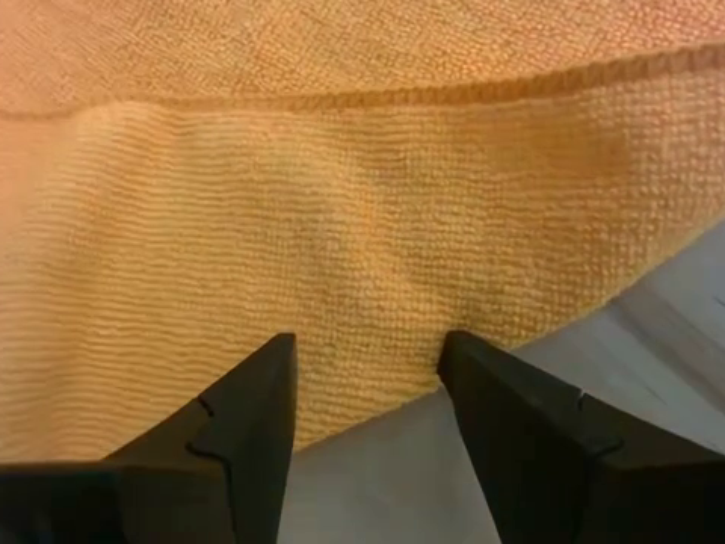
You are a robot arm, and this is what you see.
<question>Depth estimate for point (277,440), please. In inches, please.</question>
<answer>It's roughly 3.1 inches from the lens.</answer>
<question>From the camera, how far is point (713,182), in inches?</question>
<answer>Estimated at 3.7 inches.</answer>
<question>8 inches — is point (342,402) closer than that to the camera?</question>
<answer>Yep</answer>
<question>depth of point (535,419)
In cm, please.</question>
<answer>Point (535,419) sits about 7.3 centimeters away.</answer>
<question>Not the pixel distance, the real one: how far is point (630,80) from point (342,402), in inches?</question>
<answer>I get 3.6 inches.</answer>
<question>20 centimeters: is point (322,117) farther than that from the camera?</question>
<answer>Nope</answer>
